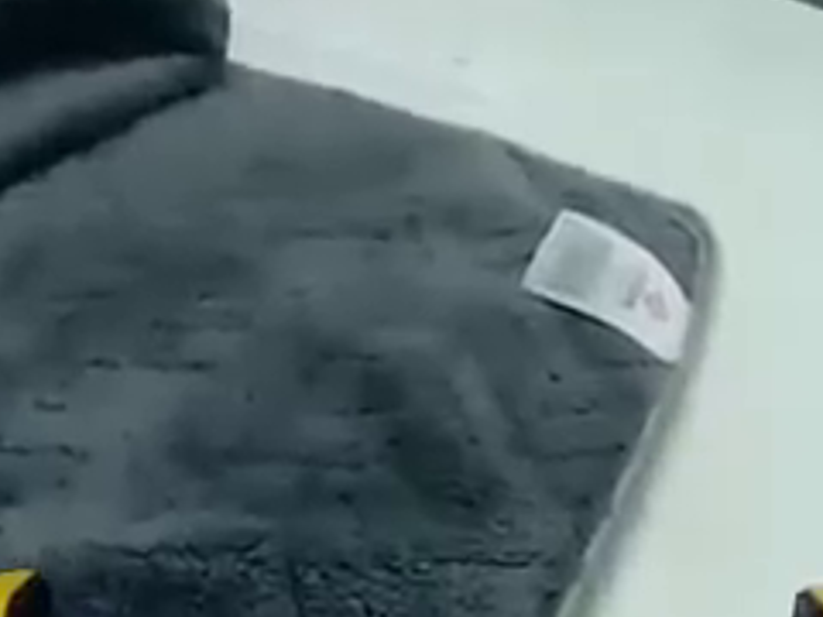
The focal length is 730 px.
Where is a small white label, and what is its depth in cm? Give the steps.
Pixel: (588, 269)
Opposite edges: (540, 243), (686, 320)
Size in the image = √((686 - 540)² + (320 - 243)²) = 165 px
Actual size ≈ 5.0 cm
Distance = focal length × actual size / size in the image = 730 × 5.0 / 165 = 22.1 cm
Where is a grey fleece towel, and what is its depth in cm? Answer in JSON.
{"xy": [132, 317], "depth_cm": 18.7}
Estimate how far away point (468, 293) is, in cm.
20.7
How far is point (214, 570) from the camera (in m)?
0.128
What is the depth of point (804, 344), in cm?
20.8
